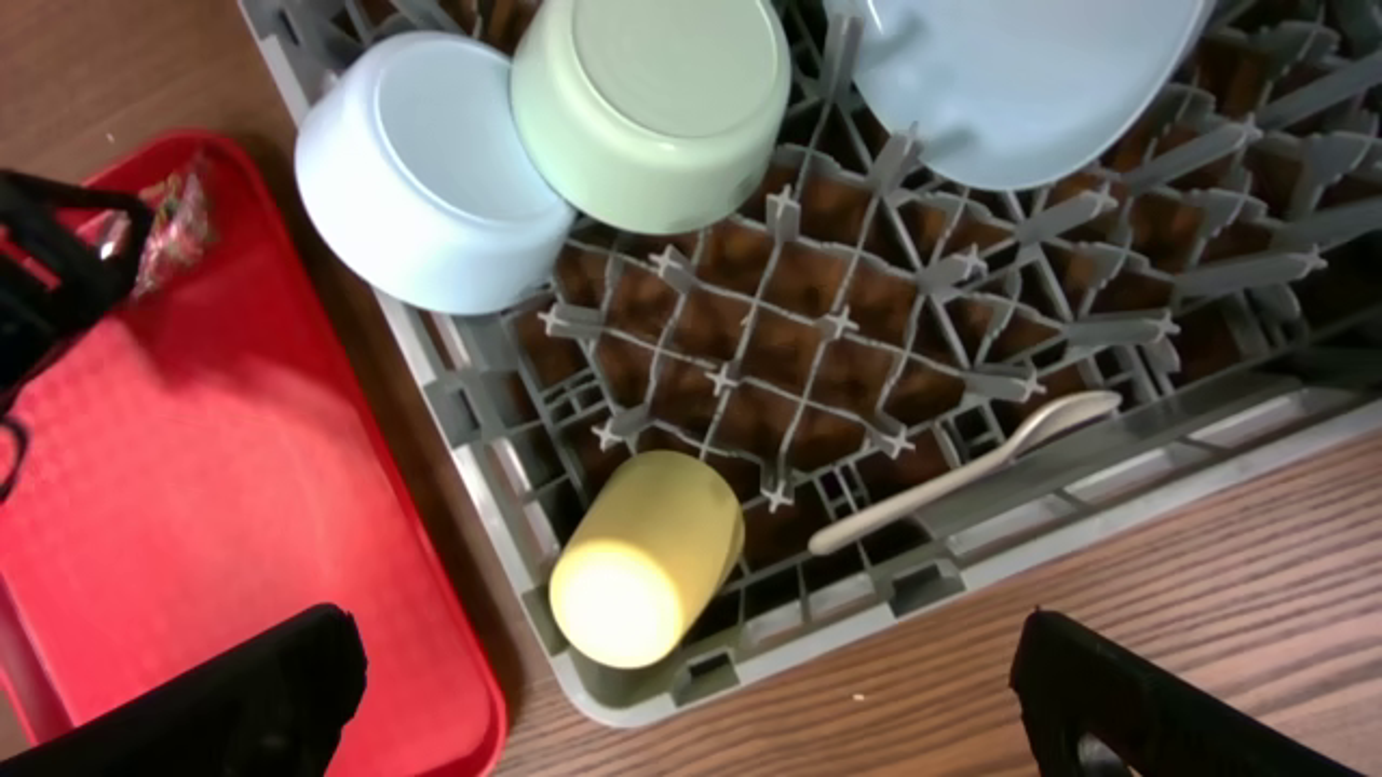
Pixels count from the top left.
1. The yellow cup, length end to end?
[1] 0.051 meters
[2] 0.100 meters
2
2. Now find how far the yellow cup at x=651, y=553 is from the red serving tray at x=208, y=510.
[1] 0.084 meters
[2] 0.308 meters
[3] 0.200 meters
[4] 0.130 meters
2
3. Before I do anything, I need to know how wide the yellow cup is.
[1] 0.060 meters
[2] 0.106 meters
1
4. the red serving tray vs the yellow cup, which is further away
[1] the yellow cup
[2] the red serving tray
2
